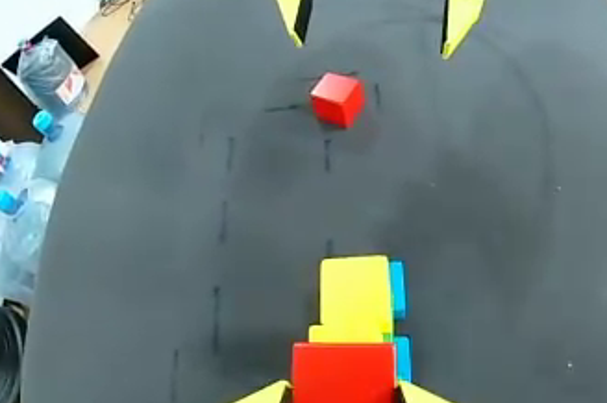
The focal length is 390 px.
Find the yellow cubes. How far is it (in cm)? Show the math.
Pixel: (356, 293)
Edges: (321, 298), (391, 298)
Size in the image = 391 − 321 = 70 px
True size ≈ 3.1 cm
Distance from the camera = focal length × true size / size in the image = 390 × 3.1 / 70 = 17.3 cm
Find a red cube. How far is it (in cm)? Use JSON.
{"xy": [343, 390], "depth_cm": 11.7}
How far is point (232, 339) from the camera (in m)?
0.26
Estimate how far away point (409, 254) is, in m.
0.27
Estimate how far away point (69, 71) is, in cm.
145.3
